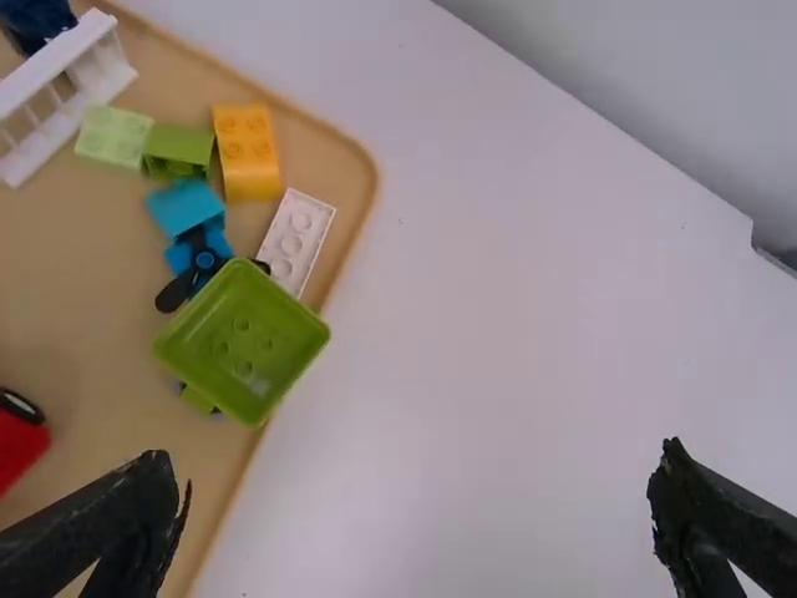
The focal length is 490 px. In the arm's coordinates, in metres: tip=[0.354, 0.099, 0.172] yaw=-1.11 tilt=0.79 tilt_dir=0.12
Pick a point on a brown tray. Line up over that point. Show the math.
Brown tray: at (358, 186)
Where the gripper would land: (298, 455)
Gap right in the picture ≈ 0.029 m
Gap up in the picture ≈ 0.172 m
Picture right, in the arm's axes = (cos(yaw), sin(yaw)) = (cos(-1.11), sin(-1.11)) = (0.445, -0.896)
Picture up, in the arm's axes = (-sin(yaw), cos(yaw)) = (0.896, 0.445)
Move = gap right × picture right + gap up × picture up = 0.029 × (0.445, -0.896) + 0.172 × (0.896, 0.445) = (0.167, 0.051) m
Goal = tip + move = (0.354, 0.099) + (0.167, 0.051) = (0.521, 0.150) m
Distance to move = √(0.167² + 0.051²) = 0.175 m
Lined up already (within 0.02 m)? 0.175 ≥ 0.02, so no
